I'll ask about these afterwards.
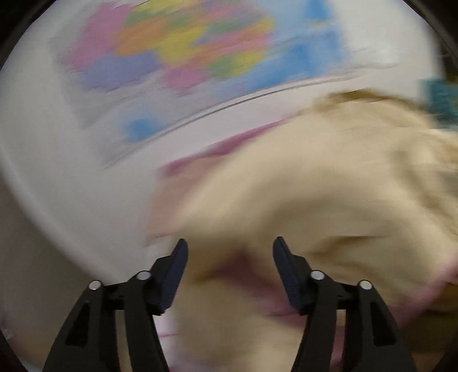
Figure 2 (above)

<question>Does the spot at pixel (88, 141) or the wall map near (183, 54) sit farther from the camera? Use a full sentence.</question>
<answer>In this photo, of the spot at pixel (88, 141) and the wall map near (183, 54), the more distant one is the spot at pixel (88, 141).</answer>
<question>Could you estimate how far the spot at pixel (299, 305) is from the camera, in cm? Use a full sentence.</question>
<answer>The camera sees the spot at pixel (299, 305) at a depth of 7.0 centimeters.</answer>
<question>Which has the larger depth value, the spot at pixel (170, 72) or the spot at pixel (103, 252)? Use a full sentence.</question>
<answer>Looking at the spot at pixel (170, 72) and the spot at pixel (103, 252), the one further back is the spot at pixel (103, 252).</answer>
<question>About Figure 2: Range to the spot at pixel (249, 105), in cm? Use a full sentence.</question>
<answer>Measured from the camera, the spot at pixel (249, 105) is 45.0 centimeters away.</answer>
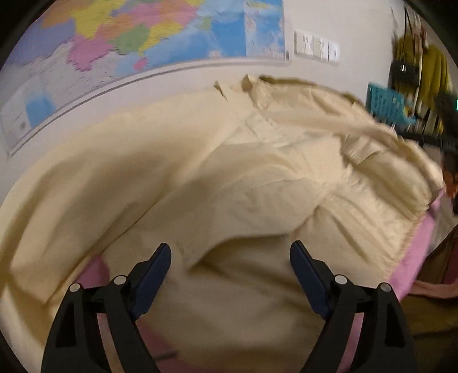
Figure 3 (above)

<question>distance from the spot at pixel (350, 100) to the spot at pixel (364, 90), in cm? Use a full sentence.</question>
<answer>A straight line from the spot at pixel (350, 100) to the spot at pixel (364, 90) would be 44.2 centimeters long.</answer>
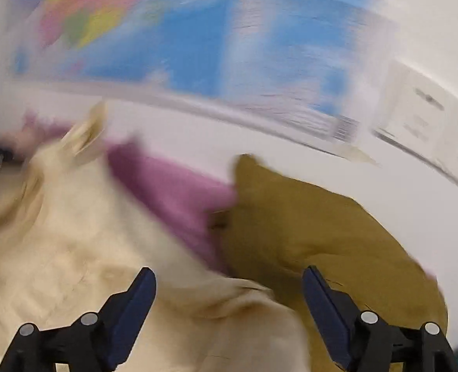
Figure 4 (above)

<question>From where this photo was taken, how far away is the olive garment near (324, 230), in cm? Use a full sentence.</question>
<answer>The scene depth at the olive garment near (324, 230) is 23.9 centimeters.</answer>
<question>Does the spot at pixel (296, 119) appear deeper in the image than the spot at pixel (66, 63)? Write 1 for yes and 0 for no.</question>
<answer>0</answer>
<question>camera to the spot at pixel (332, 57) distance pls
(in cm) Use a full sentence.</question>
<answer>In this image, the depth of the spot at pixel (332, 57) is roughly 23.4 centimeters.</answer>
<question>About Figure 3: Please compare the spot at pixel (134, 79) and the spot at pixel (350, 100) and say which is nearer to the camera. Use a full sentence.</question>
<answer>Looking at the spot at pixel (134, 79) and the spot at pixel (350, 100), the camera sits closer to the spot at pixel (134, 79).</answer>
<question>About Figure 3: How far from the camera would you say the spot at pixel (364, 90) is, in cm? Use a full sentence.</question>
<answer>The scene depth at the spot at pixel (364, 90) is 57.9 centimeters.</answer>
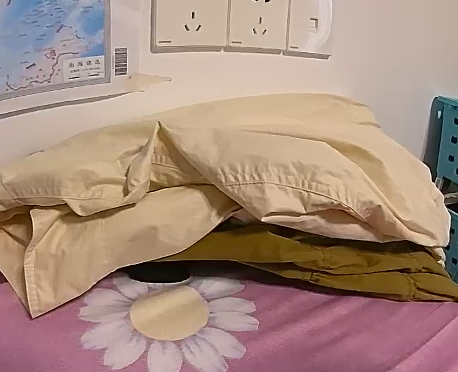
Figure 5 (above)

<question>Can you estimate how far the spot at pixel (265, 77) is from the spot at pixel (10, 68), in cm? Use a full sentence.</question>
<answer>The estimated distance from the spot at pixel (265, 77) to the spot at pixel (10, 68) is 28.3 centimeters.</answer>
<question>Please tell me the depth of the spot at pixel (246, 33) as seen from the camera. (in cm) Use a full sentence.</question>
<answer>The picture puts the spot at pixel (246, 33) at a depth of 41.4 centimeters.</answer>
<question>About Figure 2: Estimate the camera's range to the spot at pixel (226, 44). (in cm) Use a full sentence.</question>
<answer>The spot at pixel (226, 44) is at a depth of 33.8 centimeters.</answer>
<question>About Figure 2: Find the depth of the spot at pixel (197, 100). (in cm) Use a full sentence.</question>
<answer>The spot at pixel (197, 100) lies at roughly 43.5 centimeters from the camera.</answer>
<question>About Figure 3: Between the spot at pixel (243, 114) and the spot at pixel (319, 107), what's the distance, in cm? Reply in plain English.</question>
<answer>Straight-line distance, the spot at pixel (243, 114) to the spot at pixel (319, 107): 20.7 centimeters.</answer>
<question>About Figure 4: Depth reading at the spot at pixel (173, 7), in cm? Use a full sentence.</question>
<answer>The distance from the camera to the spot at pixel (173, 7) is 26.4 centimeters.</answer>
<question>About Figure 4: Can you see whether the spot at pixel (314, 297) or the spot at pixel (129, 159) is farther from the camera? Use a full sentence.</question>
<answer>Depth comparison of the spot at pixel (314, 297) and the spot at pixel (129, 159): the farther is the spot at pixel (129, 159).</answer>
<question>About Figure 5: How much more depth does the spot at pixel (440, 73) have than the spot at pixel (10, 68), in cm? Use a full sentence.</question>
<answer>The distance from the camera to the spot at pixel (440, 73) minus the distance to the spot at pixel (10, 68) comes out to 28.3 centimeters.</answer>
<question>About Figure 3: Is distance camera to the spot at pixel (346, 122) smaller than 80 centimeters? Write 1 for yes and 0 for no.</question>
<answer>1</answer>
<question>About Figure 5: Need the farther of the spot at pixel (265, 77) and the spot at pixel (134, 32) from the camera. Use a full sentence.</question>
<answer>Checking the spot at pixel (265, 77) against the spot at pixel (134, 32), the farther from the camera turns out to be the spot at pixel (265, 77).</answer>
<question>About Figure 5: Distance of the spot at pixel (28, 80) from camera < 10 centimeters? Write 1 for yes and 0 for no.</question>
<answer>0</answer>
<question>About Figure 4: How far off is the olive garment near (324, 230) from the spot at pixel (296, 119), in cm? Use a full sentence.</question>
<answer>The 3D distance between the spot at pixel (296, 119) and the olive garment near (324, 230) comes to 14.7 centimeters.</answer>
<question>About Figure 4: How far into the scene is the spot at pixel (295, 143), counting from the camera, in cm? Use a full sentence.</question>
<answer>Seen from the camera, the spot at pixel (295, 143) lies at a depth of 31.7 centimeters.</answer>
